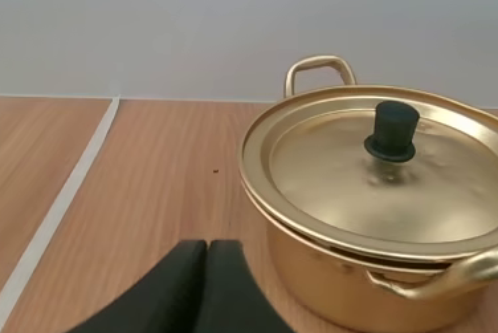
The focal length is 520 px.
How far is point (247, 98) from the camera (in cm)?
49.8
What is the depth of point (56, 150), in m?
0.419
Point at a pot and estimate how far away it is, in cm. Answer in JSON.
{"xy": [401, 200], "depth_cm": 25.0}
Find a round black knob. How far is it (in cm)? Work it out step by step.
Location: (398, 118)
Edges: (388, 161), (395, 102)
Span in the image = sqrt((395 - 388)^2 + (161 - 102)^2) = 59 px
Physical span ≈ 3.2 cm
Distance = focal length * physical span / span in the image = 520 * 3.2 / 59 = 28.2 cm
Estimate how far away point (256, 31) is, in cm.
46.1
